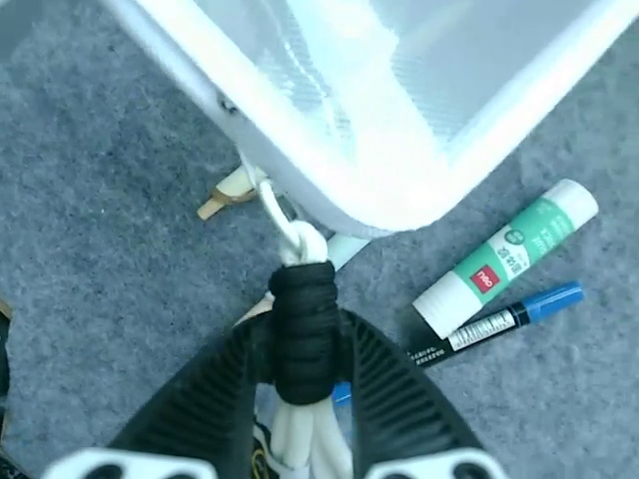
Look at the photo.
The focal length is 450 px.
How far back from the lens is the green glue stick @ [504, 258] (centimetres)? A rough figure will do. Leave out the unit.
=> 18
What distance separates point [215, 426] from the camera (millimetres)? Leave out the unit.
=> 86
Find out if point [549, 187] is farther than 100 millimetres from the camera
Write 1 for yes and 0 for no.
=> 1
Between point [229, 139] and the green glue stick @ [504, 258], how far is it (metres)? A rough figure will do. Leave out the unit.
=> 0.12
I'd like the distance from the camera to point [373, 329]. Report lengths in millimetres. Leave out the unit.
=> 117
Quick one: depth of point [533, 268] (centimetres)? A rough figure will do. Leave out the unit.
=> 20
